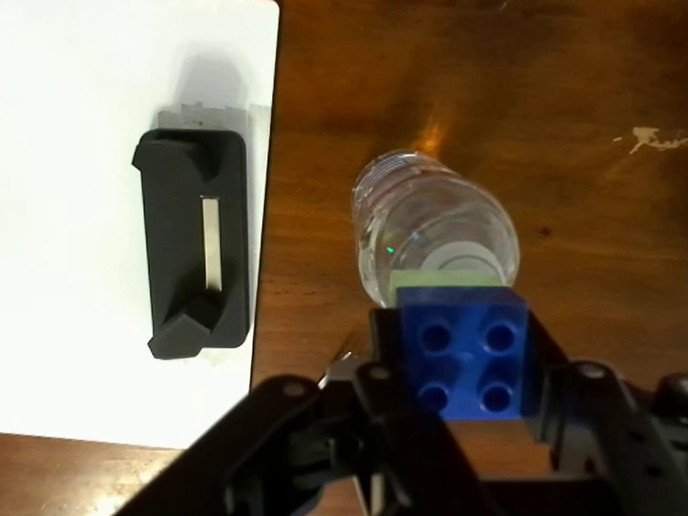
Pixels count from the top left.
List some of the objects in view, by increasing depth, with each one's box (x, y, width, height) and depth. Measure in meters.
clear plastic bottle: [352, 151, 168, 156]; 0.212 m
black plastic holder: [133, 129, 117, 231]; 0.314 m

